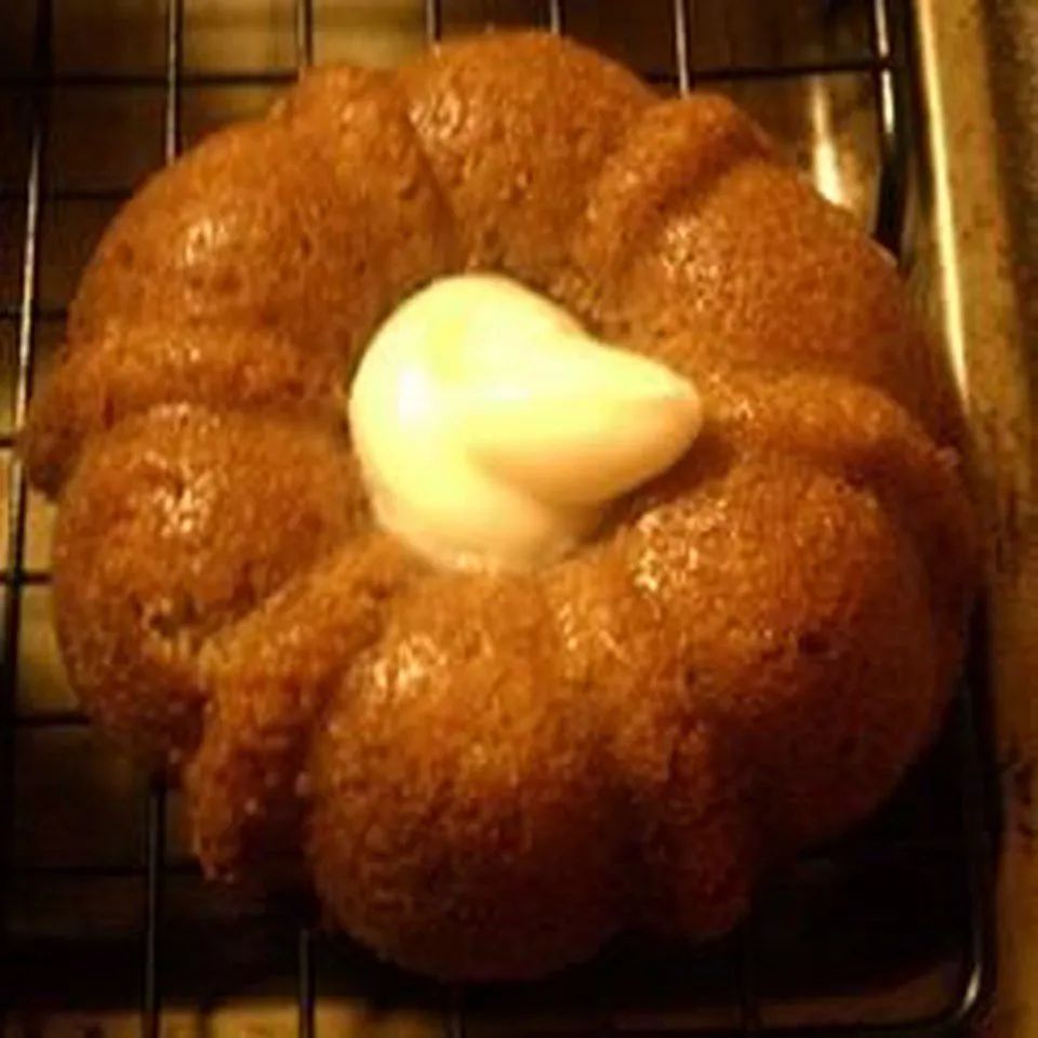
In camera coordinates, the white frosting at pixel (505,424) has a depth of 410 mm.
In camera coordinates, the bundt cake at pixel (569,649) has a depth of 406 mm.
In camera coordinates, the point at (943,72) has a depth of 480 mm.
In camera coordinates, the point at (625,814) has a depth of 409 mm.
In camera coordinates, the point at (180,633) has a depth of 411 mm.
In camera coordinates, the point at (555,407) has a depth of 409 mm.
